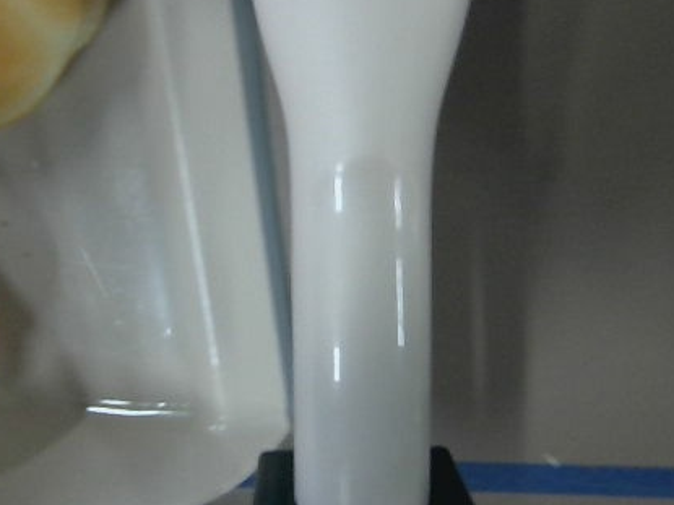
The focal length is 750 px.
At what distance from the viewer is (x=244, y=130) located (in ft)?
0.597

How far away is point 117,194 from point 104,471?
74 mm

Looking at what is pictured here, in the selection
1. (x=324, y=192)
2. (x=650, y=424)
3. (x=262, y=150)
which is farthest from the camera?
(x=650, y=424)

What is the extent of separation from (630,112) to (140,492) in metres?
0.152

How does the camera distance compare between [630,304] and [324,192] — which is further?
[630,304]

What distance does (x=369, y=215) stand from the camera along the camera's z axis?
12.6 centimetres

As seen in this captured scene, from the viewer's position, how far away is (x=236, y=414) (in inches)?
8.08

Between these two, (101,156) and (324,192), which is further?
(101,156)

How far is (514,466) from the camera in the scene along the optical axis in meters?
0.214

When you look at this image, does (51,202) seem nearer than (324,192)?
No

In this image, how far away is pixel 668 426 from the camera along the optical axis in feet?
0.675

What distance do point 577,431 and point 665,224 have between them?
0.061 m

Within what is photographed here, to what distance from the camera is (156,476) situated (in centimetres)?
19.8

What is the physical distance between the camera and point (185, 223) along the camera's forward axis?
0.191 metres

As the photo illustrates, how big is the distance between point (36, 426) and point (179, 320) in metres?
0.052

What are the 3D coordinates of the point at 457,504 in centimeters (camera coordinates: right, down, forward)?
(2.1, 4.4, 13.5)

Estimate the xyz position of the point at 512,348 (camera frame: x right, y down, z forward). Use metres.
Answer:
(0.046, 0.025, 0.200)

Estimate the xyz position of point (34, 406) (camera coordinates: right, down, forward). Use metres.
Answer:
(-0.085, 0.044, 0.210)

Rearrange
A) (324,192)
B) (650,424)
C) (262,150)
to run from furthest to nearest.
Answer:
(650,424) > (262,150) > (324,192)

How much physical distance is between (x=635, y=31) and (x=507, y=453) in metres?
0.114

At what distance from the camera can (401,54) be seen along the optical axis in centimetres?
12.3

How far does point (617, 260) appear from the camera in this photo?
0.190 m

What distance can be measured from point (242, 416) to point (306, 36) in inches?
4.60
